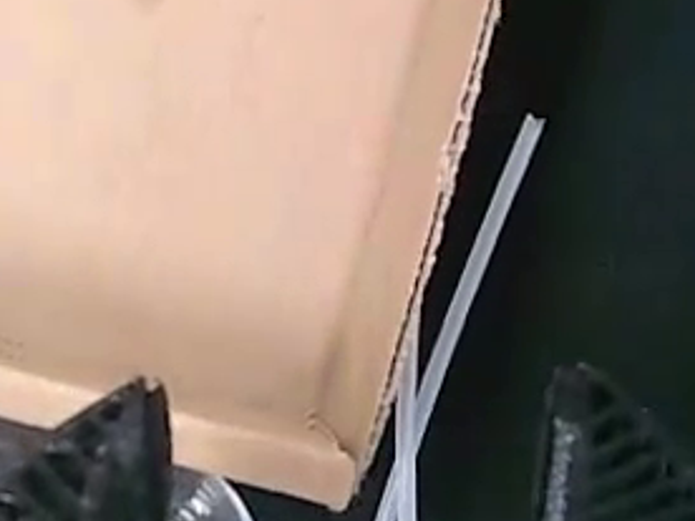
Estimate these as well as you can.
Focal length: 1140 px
Input: Quick one: depth of the spot at <598, 421>, in mm?
Output: 120 mm
Input: What is the depth value of the spot at <582, 257>, in mm?
Output: 205 mm
Input: distance from camera to the spot at <305, 446>, in mm?
Output: 153 mm
